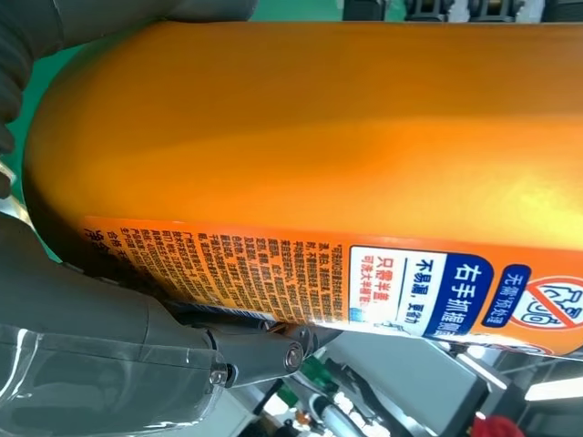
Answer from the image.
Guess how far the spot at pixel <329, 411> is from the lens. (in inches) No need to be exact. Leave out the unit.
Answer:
60
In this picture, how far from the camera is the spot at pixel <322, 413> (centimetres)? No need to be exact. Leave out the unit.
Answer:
153
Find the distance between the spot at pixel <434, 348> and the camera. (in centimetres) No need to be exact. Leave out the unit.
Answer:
135
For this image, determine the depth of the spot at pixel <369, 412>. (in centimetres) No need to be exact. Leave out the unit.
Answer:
154
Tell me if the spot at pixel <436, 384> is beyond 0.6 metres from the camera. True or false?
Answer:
True.
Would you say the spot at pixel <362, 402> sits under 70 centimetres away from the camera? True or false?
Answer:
False.
